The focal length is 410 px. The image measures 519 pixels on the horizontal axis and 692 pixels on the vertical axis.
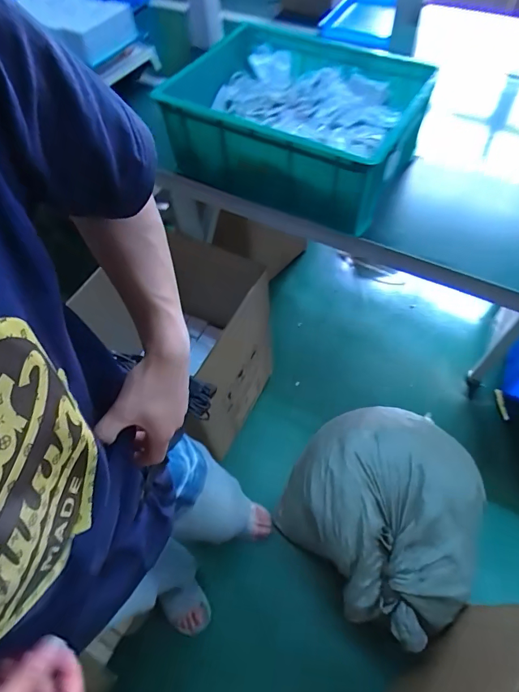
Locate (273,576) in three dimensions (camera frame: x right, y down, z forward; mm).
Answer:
(44, 709, 1246)

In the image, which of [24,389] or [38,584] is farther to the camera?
[38,584]

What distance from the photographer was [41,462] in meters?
0.279

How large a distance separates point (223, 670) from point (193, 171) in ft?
4.431

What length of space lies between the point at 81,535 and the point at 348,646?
1098 millimetres

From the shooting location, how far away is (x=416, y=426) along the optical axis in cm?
105.3

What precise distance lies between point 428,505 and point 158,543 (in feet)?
2.316

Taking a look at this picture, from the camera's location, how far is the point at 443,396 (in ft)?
4.964

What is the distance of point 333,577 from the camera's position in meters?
1.187

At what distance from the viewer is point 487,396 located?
57.84 inches

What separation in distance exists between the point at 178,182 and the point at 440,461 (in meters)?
0.957

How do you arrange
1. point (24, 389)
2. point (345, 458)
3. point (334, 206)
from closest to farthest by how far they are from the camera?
1. point (24, 389)
2. point (334, 206)
3. point (345, 458)

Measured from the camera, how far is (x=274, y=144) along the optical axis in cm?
76.1

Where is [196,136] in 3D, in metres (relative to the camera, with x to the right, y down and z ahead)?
(-0.130, -0.435, 0.868)

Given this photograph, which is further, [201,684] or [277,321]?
[277,321]

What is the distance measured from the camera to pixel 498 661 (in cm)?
98.7

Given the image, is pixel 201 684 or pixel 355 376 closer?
pixel 201 684

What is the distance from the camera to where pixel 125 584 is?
19.59 inches

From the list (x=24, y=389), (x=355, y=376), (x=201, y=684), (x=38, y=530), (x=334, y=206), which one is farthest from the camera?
(x=355, y=376)

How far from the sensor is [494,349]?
1.546m

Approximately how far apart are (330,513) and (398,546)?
17.0 cm

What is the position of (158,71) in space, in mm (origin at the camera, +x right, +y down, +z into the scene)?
(-310, -841, 1288)

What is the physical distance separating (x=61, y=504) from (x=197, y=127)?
2.543 ft
